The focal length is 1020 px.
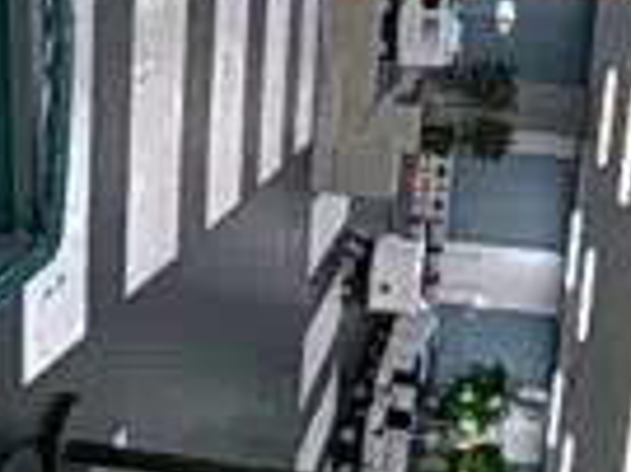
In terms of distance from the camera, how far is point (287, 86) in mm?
5495

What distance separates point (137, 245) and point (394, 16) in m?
5.984

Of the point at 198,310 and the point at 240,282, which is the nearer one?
the point at 198,310

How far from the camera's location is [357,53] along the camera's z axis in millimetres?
7303

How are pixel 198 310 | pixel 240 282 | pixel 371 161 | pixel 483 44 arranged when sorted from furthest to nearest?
pixel 483 44 > pixel 371 161 > pixel 240 282 > pixel 198 310

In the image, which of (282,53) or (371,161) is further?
(371,161)

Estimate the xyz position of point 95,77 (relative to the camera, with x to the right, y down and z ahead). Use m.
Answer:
(-0.619, -0.449, 2.801)

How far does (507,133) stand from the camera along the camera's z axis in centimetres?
1346.8

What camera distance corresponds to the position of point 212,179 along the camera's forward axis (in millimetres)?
4179

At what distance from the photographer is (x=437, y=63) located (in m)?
9.299

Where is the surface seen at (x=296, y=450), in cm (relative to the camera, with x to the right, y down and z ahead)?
(-14.1, 148.2, 720.5)

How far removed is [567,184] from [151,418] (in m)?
10.880

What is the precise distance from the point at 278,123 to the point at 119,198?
231.7 cm

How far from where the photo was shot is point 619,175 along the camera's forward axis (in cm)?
1076.6

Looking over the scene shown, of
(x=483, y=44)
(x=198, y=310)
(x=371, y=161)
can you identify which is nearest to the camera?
(x=198, y=310)

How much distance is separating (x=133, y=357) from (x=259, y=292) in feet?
6.511

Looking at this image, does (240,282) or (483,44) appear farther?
(483,44)

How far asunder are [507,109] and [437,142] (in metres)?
1.019

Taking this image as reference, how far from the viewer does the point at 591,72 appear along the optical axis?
13404mm

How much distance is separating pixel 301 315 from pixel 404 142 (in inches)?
70.27

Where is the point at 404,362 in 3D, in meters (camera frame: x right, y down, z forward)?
(0.912, 1.299, 10.809)

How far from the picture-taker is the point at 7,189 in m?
0.412

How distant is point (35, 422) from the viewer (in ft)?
8.851
